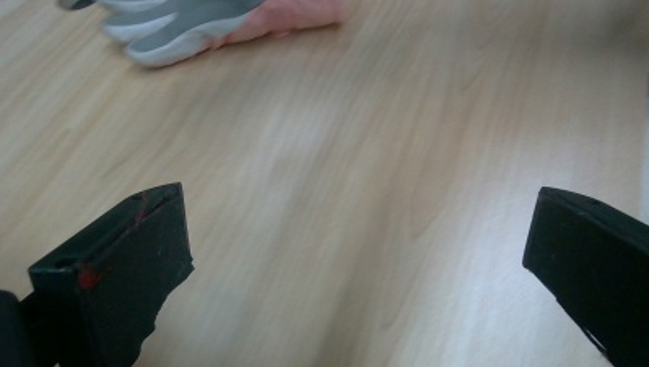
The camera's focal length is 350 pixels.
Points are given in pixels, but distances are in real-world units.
The point at 344,120 and the point at 623,17 sit about 25.3 cm from each other.
Given the point at 599,119 and the point at 331,20, the farther one from the lens is the point at 331,20.
From where the picture was taken, the point at 623,17 is about 29.4 cm away.
